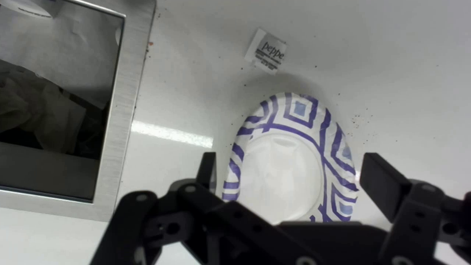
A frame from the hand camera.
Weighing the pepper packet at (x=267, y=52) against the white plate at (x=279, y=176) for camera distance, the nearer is the pepper packet.
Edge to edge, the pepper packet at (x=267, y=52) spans 3.0 cm.
